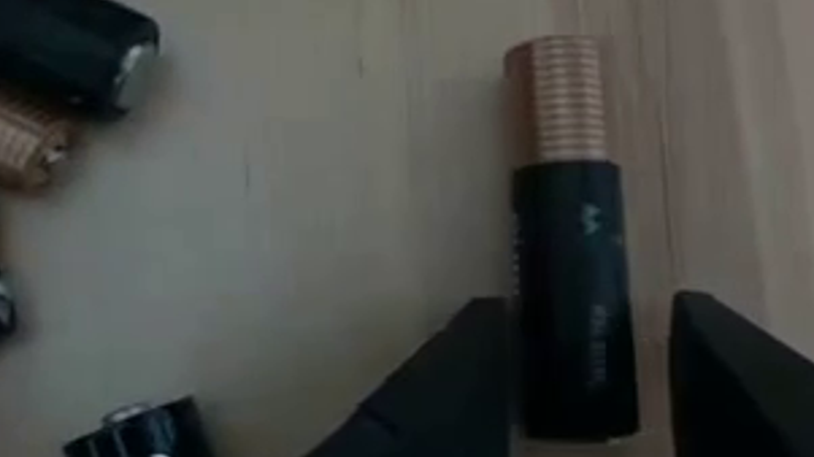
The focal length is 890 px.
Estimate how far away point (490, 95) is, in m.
0.119
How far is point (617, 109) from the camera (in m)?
0.121
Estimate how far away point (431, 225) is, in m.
0.113
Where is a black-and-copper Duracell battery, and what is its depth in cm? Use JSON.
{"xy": [569, 206], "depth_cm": 10.5}
